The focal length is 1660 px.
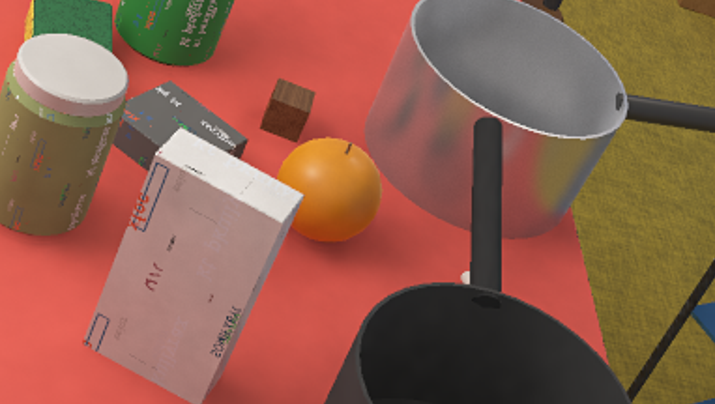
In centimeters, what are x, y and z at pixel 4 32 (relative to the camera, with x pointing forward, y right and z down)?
(135.9, -27.9, -13.5)

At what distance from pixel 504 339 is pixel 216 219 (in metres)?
0.24

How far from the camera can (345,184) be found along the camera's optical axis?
1255 millimetres

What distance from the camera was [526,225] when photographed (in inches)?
54.81

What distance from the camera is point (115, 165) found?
1.28 meters

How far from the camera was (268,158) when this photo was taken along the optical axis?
4.462 ft

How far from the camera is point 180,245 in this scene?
41.71 inches

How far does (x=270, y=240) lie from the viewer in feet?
3.39

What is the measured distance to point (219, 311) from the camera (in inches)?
42.33

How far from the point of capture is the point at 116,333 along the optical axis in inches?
43.85

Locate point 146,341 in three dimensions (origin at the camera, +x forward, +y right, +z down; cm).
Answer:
(110.8, -13.7, 9.1)

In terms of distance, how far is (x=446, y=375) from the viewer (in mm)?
1185

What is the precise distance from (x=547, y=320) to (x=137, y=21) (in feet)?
1.49

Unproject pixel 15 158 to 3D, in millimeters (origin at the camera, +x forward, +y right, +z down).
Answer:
(1148, -228, -30)
